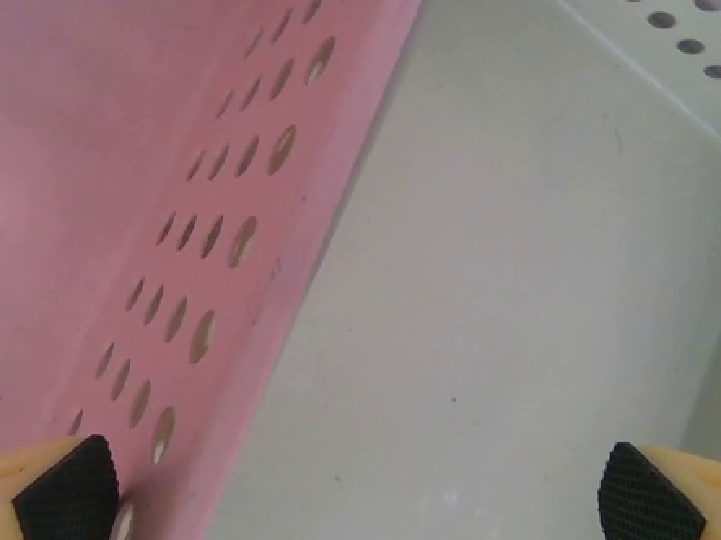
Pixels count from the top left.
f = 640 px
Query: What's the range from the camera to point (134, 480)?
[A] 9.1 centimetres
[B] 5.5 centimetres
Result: [A]
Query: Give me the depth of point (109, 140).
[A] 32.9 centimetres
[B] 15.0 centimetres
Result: [B]
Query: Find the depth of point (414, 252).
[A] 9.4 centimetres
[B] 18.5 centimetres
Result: [B]
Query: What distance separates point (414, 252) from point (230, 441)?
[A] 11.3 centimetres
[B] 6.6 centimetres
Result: [A]
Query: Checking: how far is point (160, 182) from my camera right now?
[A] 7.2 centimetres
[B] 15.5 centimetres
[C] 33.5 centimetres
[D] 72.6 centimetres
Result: [B]
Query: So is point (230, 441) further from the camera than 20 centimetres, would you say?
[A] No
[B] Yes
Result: [A]
